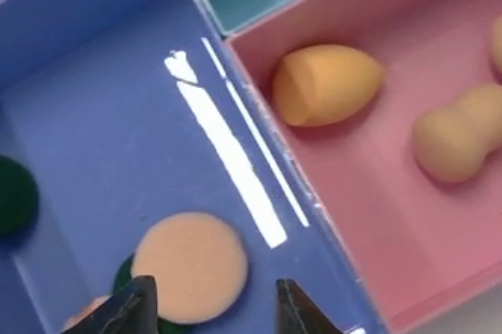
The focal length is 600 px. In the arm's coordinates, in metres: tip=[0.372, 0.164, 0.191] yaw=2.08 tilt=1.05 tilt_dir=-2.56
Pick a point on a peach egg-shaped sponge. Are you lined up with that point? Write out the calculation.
Peach egg-shaped sponge: pixel (324, 83)
Where the gripper would land if it went straight down: (263, 308)
Gap right in the picture ≈ 0.034 m
Gap up in the picture ≈ 0.107 m
Picture right, in the arm's axes = (cos(yaw), sin(yaw)) = (cos(2.08), sin(2.08)) = (-0.487, 0.873)
Picture up, in the arm's axes = (-sin(yaw), cos(yaw)) = (-0.873, -0.487)
Move = gap right × picture right + gap up × picture up = 0.034 × (-0.487, 0.873) + 0.107 × (-0.873, -0.487) = (-0.110, -0.022) m
New position = tip + move = (0.372, 0.164) + (-0.110, -0.022) = (0.262, 0.142) m
Distance to move = √((-0.110)² + (-0.022)²) = 0.112 m
Lined up (within 0.02 m)? 0.112 ≥ 0.02, so no
